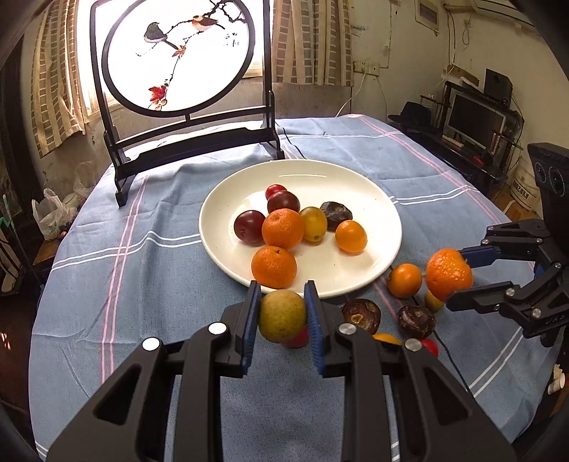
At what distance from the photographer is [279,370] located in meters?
0.16

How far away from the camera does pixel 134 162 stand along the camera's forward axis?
1.217ft

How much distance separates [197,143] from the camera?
0.40m

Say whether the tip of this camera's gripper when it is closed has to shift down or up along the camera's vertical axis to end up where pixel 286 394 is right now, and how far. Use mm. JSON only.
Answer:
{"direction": "down", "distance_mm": 97}

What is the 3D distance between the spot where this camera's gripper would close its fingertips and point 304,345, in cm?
7.9

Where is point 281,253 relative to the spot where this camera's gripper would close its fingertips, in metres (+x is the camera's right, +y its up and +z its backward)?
(0.001, 0.016, -0.073)

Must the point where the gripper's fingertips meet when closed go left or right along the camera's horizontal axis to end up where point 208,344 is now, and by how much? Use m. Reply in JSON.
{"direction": "left", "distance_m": 0.026}

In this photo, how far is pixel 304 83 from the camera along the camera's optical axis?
2.626 feet

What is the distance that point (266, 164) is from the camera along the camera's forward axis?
0.35 m

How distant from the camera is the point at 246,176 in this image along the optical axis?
334 mm

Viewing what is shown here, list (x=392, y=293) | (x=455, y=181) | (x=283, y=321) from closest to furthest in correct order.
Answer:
(x=283, y=321)
(x=392, y=293)
(x=455, y=181)

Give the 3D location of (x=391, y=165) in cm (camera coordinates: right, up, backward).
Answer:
(24.6, 15.4, -43.1)

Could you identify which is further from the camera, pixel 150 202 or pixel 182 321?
pixel 150 202

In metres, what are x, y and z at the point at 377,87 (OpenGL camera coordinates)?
(0.590, 0.897, -1.028)

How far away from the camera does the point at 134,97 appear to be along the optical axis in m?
0.28

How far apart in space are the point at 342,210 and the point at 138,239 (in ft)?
0.95

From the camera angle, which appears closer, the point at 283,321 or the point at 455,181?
the point at 283,321

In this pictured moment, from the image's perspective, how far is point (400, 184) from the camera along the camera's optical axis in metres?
0.38

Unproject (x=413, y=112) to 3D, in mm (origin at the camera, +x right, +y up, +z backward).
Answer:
(778, 718, -968)

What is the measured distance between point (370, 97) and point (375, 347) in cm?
141.4

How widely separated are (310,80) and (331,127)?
0.42 m

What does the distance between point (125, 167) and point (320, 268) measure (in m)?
0.44

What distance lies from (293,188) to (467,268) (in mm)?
275

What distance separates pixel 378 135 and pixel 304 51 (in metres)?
0.54

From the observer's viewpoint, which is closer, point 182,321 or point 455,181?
point 182,321

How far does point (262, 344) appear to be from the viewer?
17.8 cm

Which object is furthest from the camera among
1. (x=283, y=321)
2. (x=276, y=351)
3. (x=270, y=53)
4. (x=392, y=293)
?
(x=270, y=53)
